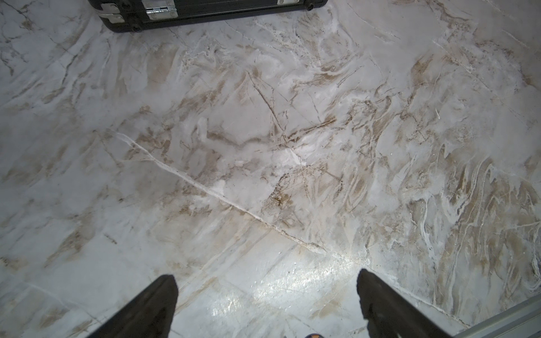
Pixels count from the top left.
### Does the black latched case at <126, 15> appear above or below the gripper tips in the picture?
above

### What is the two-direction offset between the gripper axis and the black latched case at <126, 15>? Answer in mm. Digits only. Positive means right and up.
(-157, 140)

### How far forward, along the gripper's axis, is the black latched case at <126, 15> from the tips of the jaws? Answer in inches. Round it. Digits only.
8

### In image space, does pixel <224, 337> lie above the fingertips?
no

